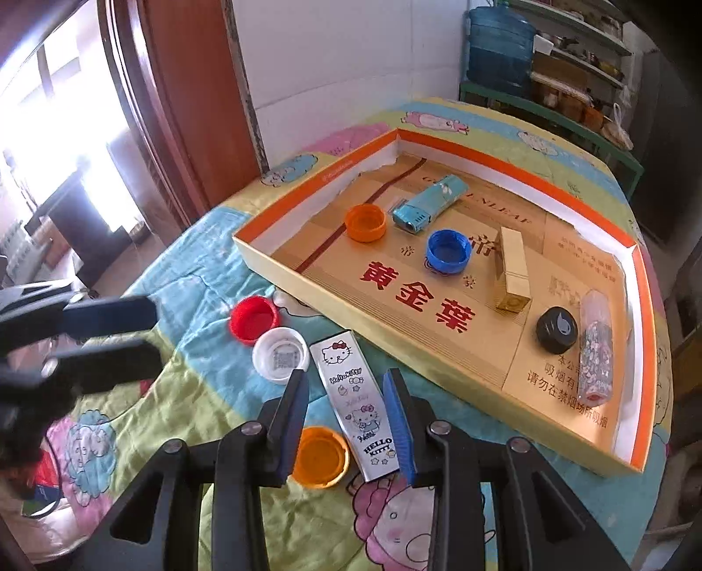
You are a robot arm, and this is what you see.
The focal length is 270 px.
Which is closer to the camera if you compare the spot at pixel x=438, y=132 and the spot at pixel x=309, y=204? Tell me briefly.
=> Pretty sure it's the spot at pixel x=309, y=204.
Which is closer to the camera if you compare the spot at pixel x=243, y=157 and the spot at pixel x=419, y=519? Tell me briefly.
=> Pretty sure it's the spot at pixel x=419, y=519.
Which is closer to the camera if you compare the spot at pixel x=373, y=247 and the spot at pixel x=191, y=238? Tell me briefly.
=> Pretty sure it's the spot at pixel x=373, y=247.
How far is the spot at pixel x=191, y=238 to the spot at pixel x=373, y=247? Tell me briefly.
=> My estimate is 6.7 in.
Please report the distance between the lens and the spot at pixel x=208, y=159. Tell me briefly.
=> The camera is 8.8 in from the spot at pixel x=208, y=159.
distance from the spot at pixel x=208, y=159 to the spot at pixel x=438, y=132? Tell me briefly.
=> Roughly 12.6 in in a straight line.
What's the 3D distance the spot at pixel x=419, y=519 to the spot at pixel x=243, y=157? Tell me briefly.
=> About 13.6 in apart.
